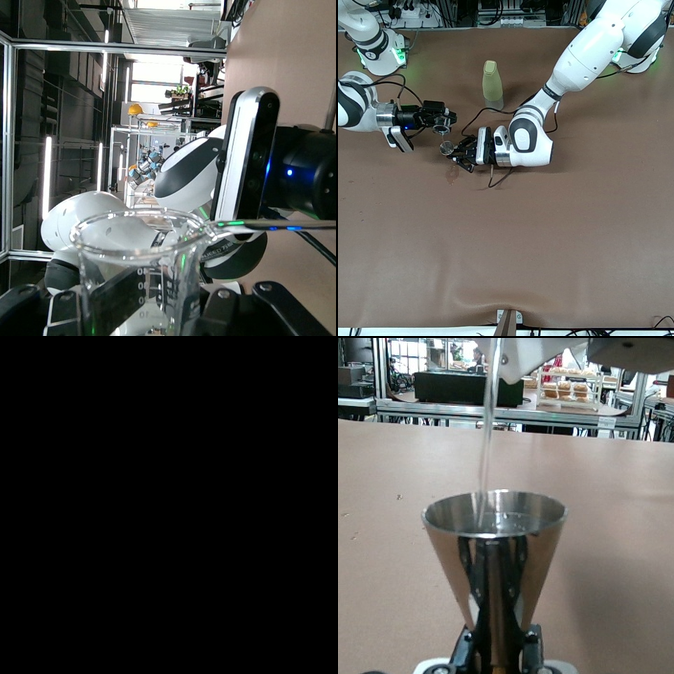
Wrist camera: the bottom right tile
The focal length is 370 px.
How much distance separates the camera from pixel (460, 434)? Tell me briefly.

Roughly 101.4 cm.

What's the range from the camera to the shiny steel cone-shaped measuring cup at pixel (494, 562)? Answer in a sentence.

It's roughly 10.6 cm from the lens.

Is pixel (443, 397) at a shallower depth than pixel (382, 502)? (yes/no)

no

Please report the distance between the lens and pixel (515, 618). Tell me briefly.

About 12.0 cm from the camera.

